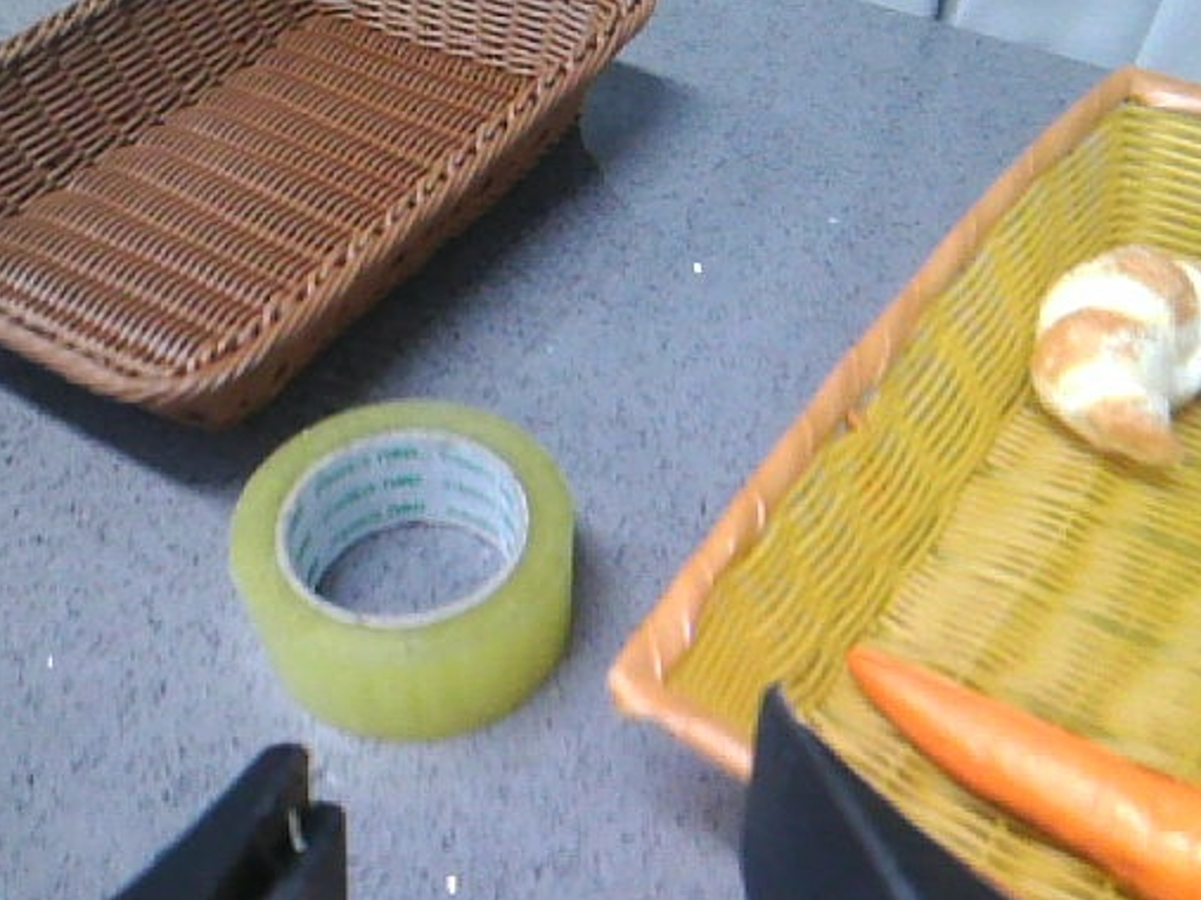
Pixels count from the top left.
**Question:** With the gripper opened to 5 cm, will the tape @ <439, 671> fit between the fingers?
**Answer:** no

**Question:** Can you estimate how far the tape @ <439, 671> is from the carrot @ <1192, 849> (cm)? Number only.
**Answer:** 20.3

